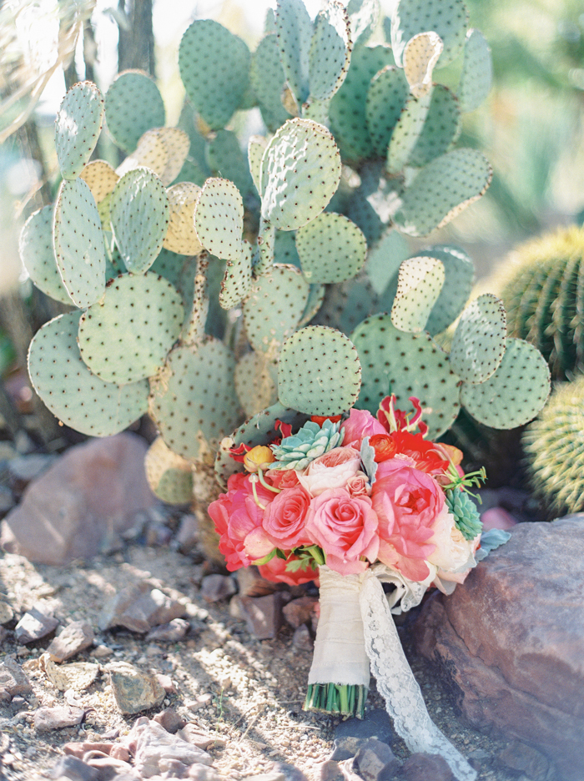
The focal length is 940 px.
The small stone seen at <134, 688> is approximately 2.5 inches in width.
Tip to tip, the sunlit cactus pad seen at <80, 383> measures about 5.9 inches.
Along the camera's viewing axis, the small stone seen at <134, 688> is 38.5 inches out.
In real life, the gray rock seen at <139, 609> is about 3.9 inches long.
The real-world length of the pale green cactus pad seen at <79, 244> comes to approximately 5.3 inches.
